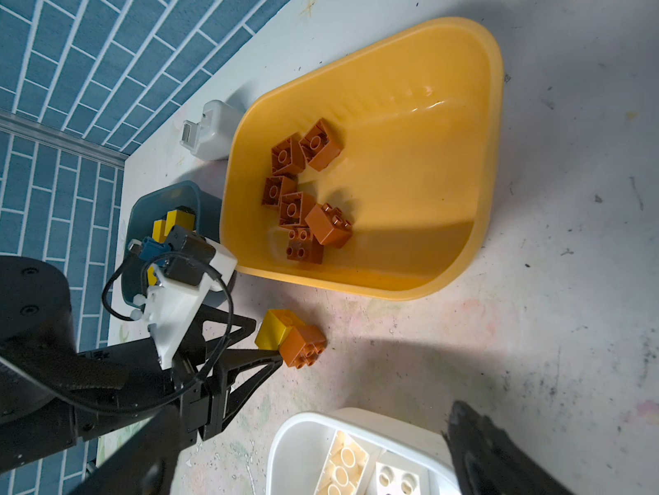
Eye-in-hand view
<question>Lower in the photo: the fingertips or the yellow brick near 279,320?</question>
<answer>the fingertips</answer>
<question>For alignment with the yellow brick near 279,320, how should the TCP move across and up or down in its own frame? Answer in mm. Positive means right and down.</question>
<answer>-27, 87</answer>
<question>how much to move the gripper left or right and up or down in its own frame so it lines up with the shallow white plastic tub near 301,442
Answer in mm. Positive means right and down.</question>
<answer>-5, 141</answer>
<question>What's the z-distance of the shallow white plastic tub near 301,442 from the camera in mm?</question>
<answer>228</answer>
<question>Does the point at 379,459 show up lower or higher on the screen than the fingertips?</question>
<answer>lower</answer>
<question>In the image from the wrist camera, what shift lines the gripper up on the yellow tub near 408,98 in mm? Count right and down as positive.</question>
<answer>87, -95</answer>
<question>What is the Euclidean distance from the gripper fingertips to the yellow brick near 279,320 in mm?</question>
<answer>183</answer>
